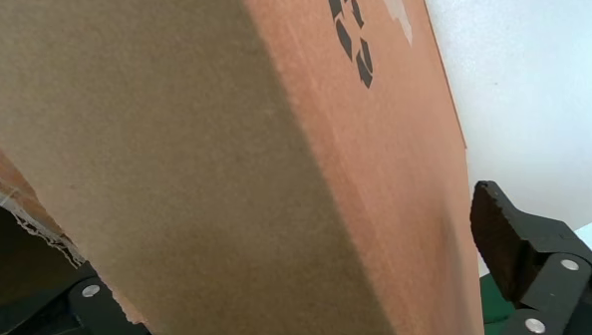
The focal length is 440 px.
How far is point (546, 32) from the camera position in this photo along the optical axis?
11.25 inches

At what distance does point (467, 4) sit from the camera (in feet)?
0.91

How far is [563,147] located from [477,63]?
0.10m

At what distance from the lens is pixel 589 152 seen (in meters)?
0.32

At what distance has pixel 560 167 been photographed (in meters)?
0.33

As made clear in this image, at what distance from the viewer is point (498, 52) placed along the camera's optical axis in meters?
0.29

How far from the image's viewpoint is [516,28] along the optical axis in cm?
28.5

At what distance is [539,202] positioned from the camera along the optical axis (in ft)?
1.14

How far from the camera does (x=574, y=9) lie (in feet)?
0.91

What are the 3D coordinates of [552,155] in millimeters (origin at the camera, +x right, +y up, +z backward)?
(198, 10, -327)

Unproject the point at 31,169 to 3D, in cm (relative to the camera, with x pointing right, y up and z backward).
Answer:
(-4.4, 0.0, -7.3)

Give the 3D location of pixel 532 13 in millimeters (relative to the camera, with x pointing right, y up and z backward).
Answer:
(156, 101, -280)

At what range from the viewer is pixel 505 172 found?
33.8cm

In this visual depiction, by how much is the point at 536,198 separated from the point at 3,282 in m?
0.46
